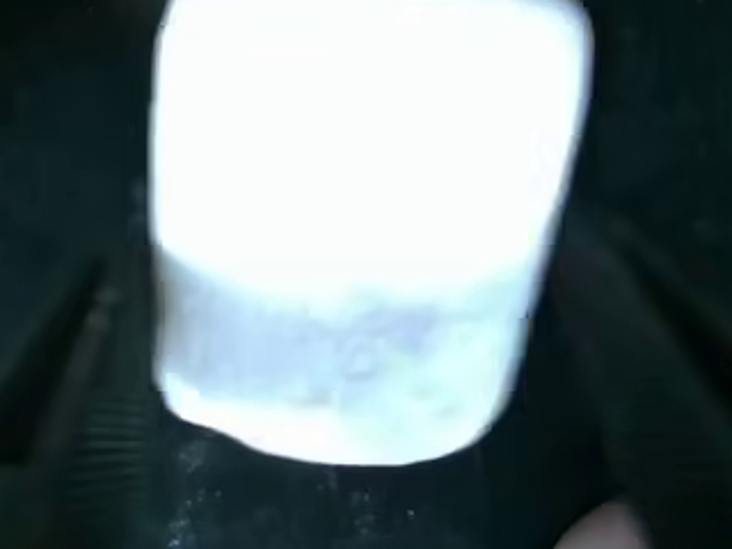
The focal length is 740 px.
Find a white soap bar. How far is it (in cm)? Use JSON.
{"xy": [367, 106], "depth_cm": 10.0}
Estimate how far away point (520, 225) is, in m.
0.106
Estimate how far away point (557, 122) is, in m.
0.101
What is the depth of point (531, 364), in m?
0.146
